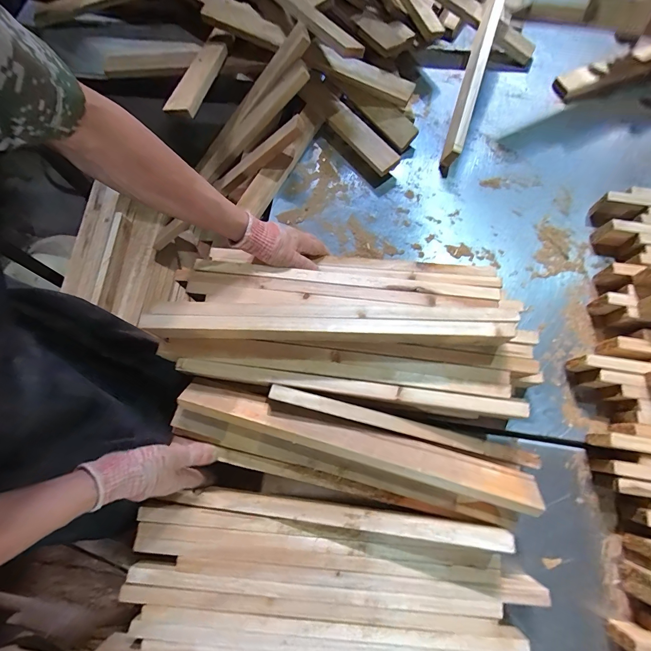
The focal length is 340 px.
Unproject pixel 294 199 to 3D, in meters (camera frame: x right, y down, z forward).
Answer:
(-0.063, -0.254, 0.679)

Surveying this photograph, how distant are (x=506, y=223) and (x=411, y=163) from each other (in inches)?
8.97

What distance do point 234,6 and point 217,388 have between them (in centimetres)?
86.0

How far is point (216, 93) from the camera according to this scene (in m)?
0.836

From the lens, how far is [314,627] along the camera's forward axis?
1.413ft

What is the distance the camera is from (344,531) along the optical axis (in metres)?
0.463

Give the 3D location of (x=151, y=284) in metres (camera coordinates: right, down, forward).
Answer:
(-0.448, -0.105, 0.864)

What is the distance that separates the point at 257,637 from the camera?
16.83 inches

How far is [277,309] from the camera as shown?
0.454 meters

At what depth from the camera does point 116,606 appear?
3.213 ft

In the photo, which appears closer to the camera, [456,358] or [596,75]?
[456,358]

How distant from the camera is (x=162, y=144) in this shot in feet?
1.355

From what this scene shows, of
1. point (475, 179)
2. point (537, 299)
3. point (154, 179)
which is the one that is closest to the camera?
point (154, 179)

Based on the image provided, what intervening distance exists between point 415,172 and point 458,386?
46.1cm

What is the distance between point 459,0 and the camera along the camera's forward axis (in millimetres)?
784

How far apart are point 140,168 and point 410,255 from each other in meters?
0.458

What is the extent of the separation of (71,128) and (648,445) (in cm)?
82.2

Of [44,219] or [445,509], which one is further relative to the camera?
[44,219]

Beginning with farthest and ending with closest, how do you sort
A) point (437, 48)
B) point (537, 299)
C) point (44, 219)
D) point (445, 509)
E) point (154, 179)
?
point (44, 219) > point (437, 48) > point (537, 299) > point (445, 509) > point (154, 179)

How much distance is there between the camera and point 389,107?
69.2cm

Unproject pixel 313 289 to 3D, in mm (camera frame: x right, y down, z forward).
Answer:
(-19, -55, 514)

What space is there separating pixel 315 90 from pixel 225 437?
72.1 centimetres

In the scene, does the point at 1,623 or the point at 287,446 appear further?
the point at 1,623
